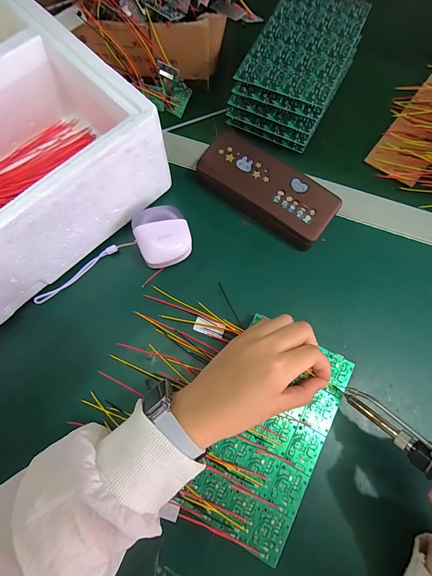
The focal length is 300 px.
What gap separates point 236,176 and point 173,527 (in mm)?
331

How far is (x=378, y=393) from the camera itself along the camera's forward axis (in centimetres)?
28.7

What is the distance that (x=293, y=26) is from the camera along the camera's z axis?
1.139 ft

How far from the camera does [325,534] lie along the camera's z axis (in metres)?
0.256

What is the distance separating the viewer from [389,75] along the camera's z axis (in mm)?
414

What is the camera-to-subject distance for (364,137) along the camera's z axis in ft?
1.249

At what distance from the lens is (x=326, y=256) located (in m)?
0.326

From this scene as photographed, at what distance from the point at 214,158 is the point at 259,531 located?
13.61 inches

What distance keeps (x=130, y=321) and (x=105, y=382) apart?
0.062 metres

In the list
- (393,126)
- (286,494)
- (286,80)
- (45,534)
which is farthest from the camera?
(393,126)

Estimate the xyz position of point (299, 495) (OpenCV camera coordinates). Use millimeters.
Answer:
(69, 171, 250)

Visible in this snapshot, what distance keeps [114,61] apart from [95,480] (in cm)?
43.4

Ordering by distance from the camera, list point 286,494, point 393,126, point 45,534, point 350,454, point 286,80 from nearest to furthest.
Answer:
point 45,534, point 286,494, point 350,454, point 286,80, point 393,126

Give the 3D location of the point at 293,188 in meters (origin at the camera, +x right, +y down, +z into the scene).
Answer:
(0.080, -0.103, 0.312)

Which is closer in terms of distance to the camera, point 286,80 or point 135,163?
point 135,163

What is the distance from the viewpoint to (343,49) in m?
0.334

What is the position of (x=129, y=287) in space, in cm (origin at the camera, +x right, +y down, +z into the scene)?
(-9.0, -0.1, 31.5)

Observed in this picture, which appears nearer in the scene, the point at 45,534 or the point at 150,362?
the point at 45,534

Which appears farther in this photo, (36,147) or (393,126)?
(393,126)

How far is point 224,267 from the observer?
0.326m

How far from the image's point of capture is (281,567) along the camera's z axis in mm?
252

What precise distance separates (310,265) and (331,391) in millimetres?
128

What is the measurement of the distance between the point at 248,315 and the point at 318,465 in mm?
149
